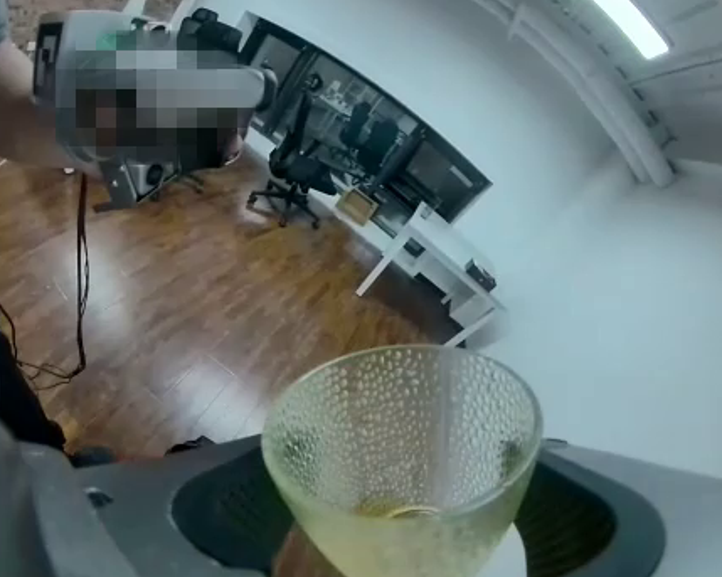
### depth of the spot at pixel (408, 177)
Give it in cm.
The spot at pixel (408, 177) sits about 257.0 cm away.

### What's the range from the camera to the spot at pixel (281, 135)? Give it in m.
Approximately 2.765 m.

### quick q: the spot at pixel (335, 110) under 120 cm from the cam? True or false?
False

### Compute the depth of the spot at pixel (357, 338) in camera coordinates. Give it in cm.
About 163.6 cm from the camera.

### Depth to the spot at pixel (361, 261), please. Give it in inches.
It's 91.4 in away.

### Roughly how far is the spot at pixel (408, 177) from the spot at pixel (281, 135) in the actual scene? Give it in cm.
Looks like 155.7 cm.

